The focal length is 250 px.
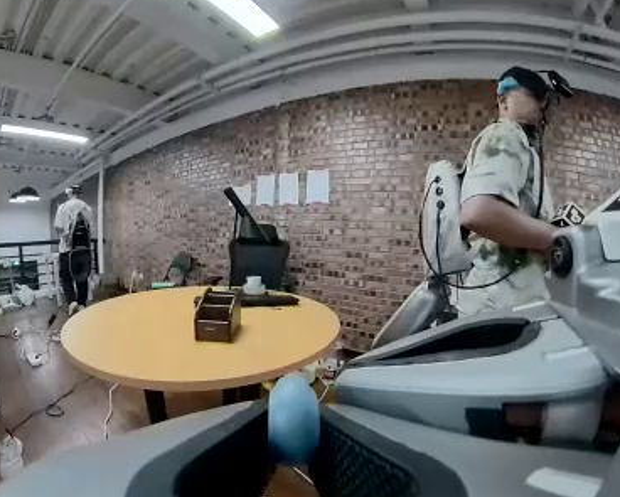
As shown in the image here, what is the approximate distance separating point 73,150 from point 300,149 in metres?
4.503

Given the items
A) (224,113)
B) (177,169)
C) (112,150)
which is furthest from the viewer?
(112,150)

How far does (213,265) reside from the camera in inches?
112.10

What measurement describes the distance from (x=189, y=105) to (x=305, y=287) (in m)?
2.476

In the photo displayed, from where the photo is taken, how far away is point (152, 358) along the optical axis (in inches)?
19.40

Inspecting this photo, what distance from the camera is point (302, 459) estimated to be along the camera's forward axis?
0.077 meters

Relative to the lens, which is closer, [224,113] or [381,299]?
[381,299]

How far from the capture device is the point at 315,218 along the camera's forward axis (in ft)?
7.522

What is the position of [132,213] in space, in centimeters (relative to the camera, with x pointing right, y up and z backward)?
(-289.5, 65.2, -363.2)

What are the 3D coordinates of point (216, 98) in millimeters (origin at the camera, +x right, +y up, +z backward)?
(-1081, 1833, -2758)

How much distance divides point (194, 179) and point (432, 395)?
11.049ft

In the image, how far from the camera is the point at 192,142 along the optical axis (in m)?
2.973

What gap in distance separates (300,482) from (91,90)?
4.035 meters

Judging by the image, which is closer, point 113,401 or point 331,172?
point 113,401

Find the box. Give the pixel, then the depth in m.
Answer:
[216,314], 0.671 m

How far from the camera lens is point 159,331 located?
66.5 centimetres

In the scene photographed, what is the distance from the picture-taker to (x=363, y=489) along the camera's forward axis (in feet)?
0.187

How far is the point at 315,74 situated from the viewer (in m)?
2.258
